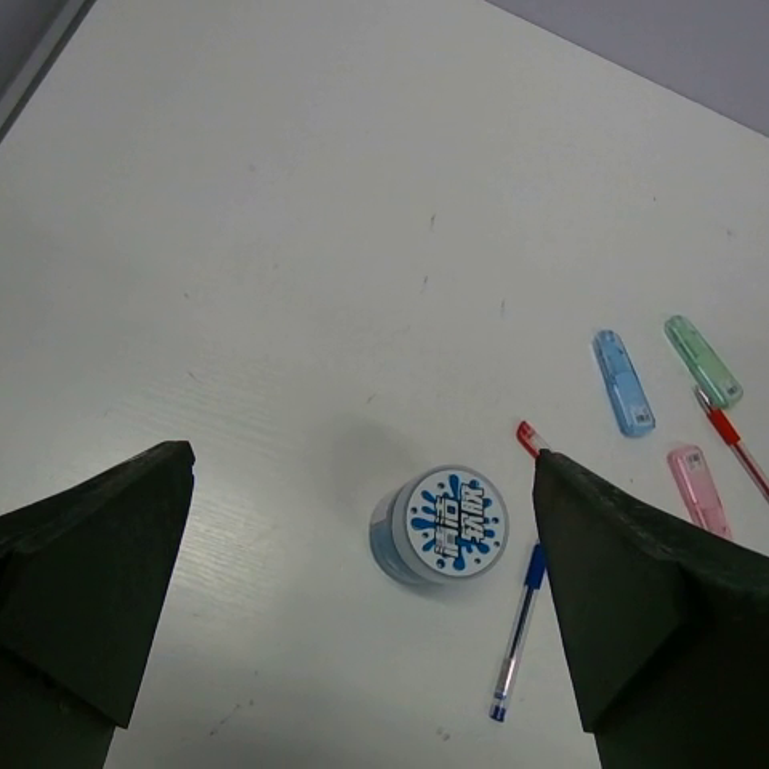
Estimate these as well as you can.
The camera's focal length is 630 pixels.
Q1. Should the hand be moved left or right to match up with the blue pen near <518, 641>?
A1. right

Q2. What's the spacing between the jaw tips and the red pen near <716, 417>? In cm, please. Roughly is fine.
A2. 44

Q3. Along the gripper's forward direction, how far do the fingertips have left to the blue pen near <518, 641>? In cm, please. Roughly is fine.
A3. 5

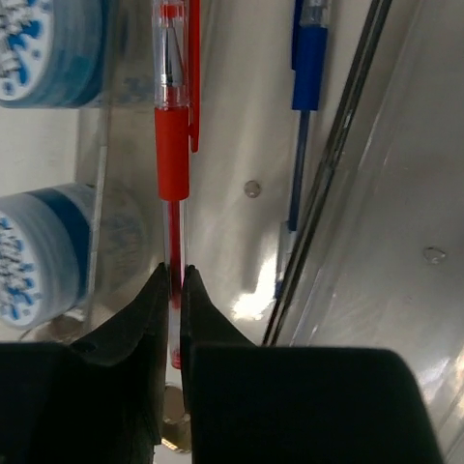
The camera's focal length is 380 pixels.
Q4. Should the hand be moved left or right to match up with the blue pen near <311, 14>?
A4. right

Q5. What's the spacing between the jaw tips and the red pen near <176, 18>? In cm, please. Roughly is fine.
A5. 9

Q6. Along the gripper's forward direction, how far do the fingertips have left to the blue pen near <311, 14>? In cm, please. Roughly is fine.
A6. 7

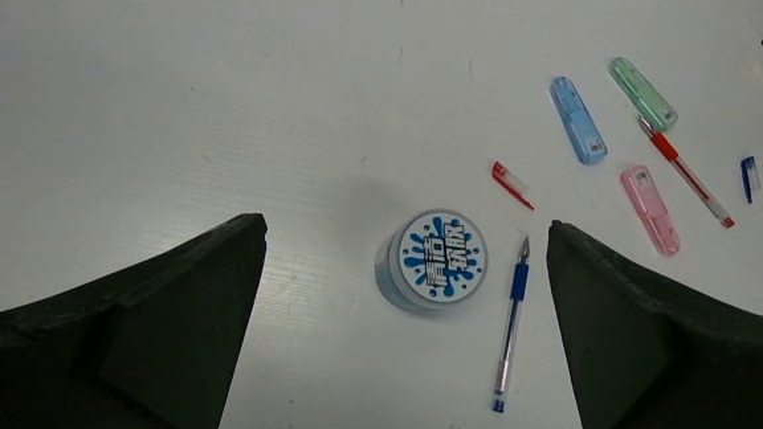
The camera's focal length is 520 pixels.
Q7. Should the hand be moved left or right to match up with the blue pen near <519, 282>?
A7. right

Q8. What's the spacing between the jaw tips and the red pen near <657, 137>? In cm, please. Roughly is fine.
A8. 42

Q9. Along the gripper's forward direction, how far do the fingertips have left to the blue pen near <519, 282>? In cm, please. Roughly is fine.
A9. 11

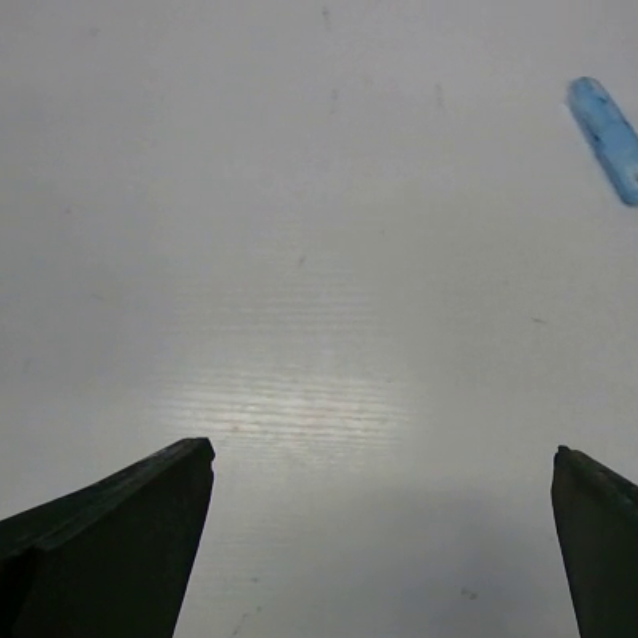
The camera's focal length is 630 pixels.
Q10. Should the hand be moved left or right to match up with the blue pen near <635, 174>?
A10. right

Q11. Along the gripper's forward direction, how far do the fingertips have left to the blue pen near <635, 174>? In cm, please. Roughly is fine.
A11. 25

